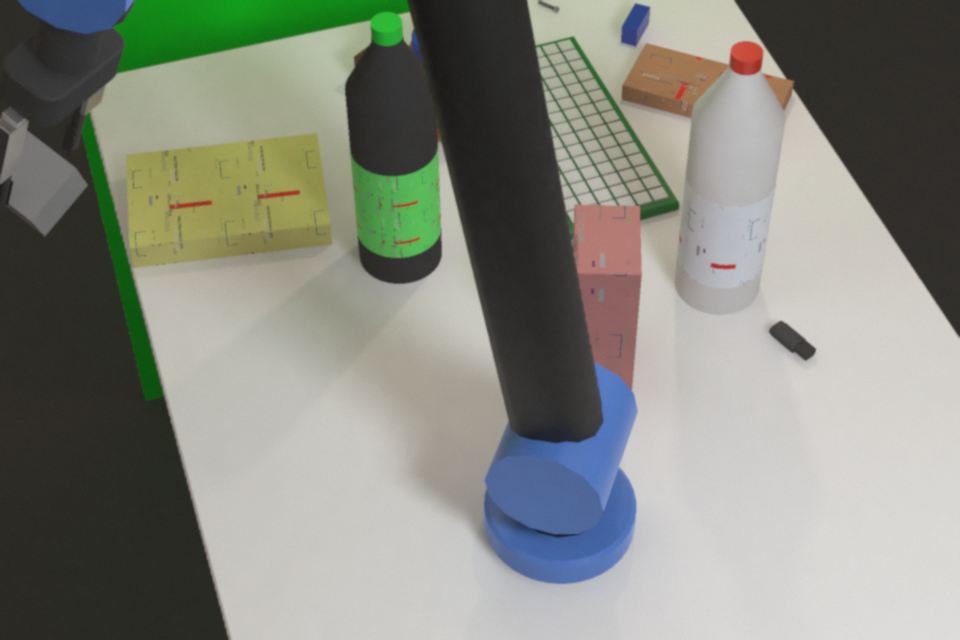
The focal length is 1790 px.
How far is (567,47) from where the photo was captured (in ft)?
6.865

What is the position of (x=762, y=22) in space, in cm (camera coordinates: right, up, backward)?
(56.1, 59.0, -354.4)

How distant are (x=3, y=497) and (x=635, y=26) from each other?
1.311 meters

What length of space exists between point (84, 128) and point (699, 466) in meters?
1.151

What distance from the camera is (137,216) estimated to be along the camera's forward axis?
6.213 feet

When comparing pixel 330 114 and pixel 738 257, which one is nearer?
pixel 738 257

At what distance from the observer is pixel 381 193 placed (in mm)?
1770

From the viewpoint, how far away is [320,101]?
2059mm

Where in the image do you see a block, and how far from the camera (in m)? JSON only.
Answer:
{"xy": [635, 24], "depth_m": 2.103}

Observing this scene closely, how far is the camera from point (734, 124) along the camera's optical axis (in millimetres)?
1653

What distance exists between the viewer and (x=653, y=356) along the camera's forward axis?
70.74 inches

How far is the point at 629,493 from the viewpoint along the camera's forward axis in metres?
1.641

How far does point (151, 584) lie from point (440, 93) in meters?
1.591

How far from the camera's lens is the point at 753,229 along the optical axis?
5.736 ft

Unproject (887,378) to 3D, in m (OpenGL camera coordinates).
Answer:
(0.405, -0.058, -1.775)

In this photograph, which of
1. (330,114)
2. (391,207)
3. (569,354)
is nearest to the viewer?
(569,354)

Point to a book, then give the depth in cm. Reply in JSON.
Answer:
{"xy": [226, 200], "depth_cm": 190.9}

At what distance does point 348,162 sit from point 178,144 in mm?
196

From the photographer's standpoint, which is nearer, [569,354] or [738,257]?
[569,354]
